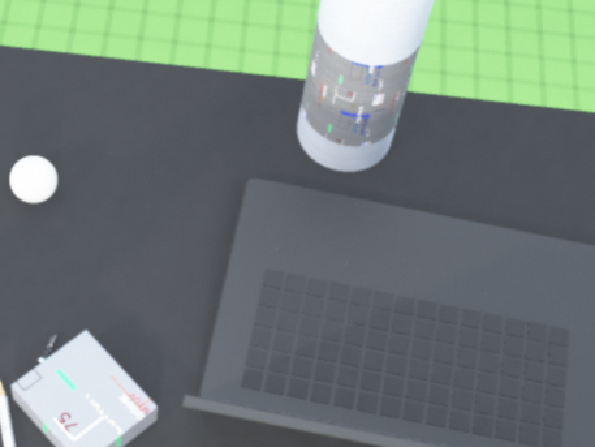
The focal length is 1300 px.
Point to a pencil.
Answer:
(8, 435)

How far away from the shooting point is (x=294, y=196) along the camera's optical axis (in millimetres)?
1145

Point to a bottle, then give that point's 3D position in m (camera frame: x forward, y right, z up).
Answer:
(370, 28), at (1.009, 0.057, 0.151)

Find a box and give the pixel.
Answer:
(85, 403)

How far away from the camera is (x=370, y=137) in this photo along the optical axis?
1.138 meters

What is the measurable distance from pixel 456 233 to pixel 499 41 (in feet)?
4.223

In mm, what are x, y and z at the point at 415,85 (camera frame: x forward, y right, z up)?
(2290, 208, 243)

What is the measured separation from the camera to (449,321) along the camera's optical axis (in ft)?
3.595

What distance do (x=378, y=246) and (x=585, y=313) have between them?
0.609ft

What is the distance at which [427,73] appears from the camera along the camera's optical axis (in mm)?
2306

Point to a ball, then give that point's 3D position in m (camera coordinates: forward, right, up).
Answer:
(33, 179), at (1.095, -0.223, 0.037)

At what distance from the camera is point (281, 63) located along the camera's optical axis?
228.2 cm

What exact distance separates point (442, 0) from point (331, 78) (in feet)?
4.500

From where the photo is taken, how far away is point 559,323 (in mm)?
1107

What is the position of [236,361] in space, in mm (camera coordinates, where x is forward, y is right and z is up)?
(1056, -50, -112)

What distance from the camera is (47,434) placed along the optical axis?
3.314 ft

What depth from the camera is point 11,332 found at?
3.477 ft
